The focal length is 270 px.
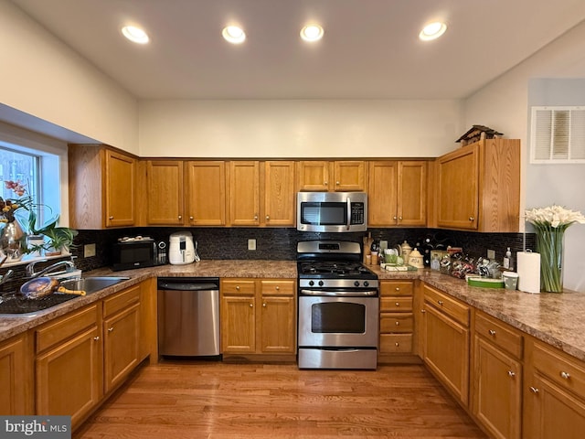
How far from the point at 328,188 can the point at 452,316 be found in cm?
162

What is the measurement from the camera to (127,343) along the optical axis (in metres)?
2.24

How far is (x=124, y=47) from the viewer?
2.01 m

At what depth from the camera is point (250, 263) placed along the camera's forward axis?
3031 mm

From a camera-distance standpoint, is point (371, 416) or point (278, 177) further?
point (278, 177)

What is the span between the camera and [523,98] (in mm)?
2172

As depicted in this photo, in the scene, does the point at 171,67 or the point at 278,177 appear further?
the point at 278,177

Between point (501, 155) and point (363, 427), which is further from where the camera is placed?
point (501, 155)

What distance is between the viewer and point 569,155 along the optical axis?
2.11 metres

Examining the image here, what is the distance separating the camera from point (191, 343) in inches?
102

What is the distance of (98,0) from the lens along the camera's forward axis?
1.57 m

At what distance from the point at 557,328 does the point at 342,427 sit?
1430mm

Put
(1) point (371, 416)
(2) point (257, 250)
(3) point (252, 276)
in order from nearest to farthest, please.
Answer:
1. (1) point (371, 416)
2. (3) point (252, 276)
3. (2) point (257, 250)

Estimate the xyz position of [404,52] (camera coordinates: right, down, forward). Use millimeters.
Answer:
(860, -1281, 2059)

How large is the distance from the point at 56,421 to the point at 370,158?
320 cm

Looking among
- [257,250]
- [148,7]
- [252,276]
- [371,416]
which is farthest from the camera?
[257,250]

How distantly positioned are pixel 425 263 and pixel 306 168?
1.70 m

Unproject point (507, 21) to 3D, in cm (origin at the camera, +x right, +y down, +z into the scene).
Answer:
(137, -126, 171)

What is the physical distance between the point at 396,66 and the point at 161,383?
3386mm

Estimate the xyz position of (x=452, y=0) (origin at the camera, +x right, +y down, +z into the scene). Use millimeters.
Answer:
(924, -1268, 1552)

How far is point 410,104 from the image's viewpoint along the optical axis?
9.67 feet

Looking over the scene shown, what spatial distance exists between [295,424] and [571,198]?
2.72m

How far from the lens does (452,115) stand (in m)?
2.93
